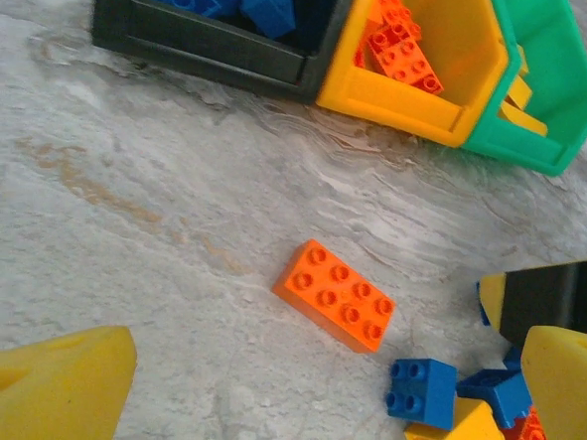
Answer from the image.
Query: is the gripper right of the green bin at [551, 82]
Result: no
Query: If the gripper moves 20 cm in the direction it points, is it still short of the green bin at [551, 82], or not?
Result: yes
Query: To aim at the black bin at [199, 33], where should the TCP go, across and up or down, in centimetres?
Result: Translate 6.6 cm left and 6.4 cm up.
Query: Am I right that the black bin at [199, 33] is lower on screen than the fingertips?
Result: No.
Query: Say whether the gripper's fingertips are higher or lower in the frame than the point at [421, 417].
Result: The gripper's fingertips are higher in the frame.
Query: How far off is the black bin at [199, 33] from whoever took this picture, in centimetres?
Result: Maybe 19.8 cm.
